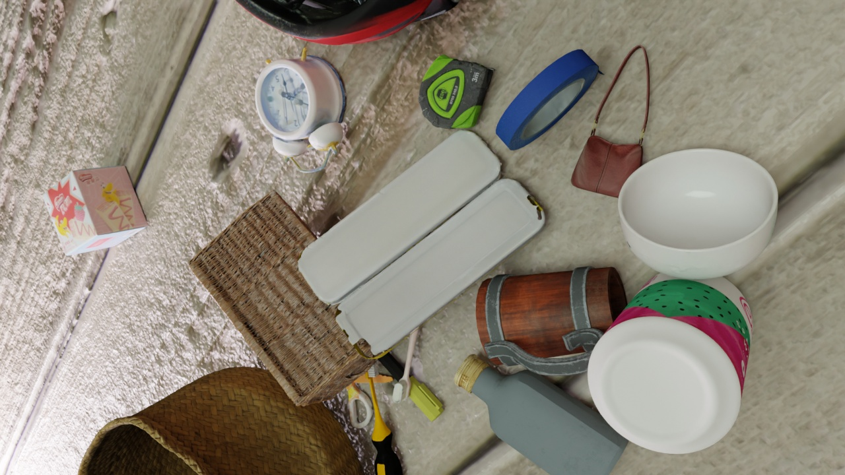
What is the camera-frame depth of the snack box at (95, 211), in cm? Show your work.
Opposite edges: (53, 224), (136, 193)
Physical size parallel to the image plane ≈ 12.3 cm
Size in pixels = √((136 - 53)² + (224 - 193)²) = 89 px
Focal length ≈ 610 px
Distance = focal length · physical size / size in pixels = 610 · 12.3 / 89 = 84.3 cm
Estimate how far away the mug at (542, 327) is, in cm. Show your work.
Opposite edges: (476, 304), (626, 304)
Physical size parallel to the image plane ≈ 12.6 cm
Size in pixels = 626 - 476 = 150 px
Distance = focal length · physical size / size in pixels = 610 · 12.6 / 150 = 51.2 cm
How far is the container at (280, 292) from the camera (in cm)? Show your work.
Opposite edges: (229, 224), (351, 382)
Physical size parallel to the image plane ≈ 20.6 cm
Size in pixels = √((351 - 229)² + (382 - 224)²) = 200 px
Distance = focal length · physical size / size in pixels = 610 · 20.6 / 200 = 62.8 cm
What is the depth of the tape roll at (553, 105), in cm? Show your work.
Opposite edges: (503, 142), (589, 56)
Physical size parallel to the image plane ≈ 9.7 cm
Size in pixels = √((589 - 503)² + (142 - 56)²) = 122 px
Distance = focal length · physical size / size in pixels = 610 · 9.7 / 122 = 48.5 cm
